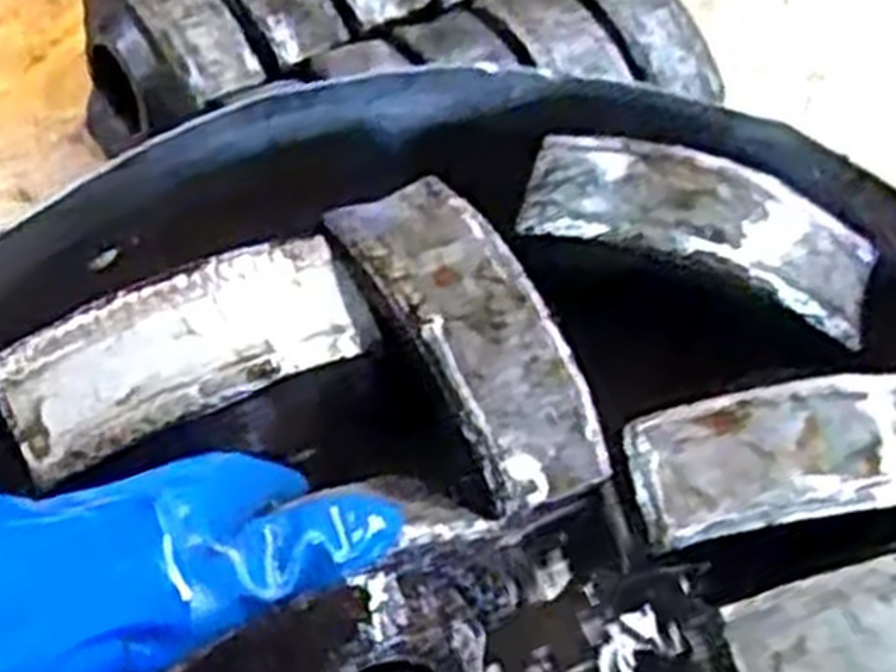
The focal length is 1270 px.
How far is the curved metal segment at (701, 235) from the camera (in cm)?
57.4
